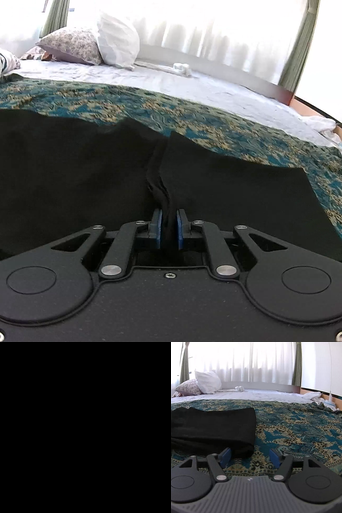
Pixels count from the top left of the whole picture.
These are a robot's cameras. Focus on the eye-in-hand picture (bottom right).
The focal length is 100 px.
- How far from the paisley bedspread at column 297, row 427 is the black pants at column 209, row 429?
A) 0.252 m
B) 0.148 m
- A
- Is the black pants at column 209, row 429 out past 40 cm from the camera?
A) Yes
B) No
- B
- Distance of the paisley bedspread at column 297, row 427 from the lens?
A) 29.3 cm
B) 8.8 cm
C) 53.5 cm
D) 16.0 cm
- A
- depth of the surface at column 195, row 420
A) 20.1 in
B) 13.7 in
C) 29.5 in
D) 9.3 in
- D
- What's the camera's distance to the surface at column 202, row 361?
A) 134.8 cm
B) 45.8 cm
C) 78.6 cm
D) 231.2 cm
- A
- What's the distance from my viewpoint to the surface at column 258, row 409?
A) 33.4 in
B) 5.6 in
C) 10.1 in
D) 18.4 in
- D
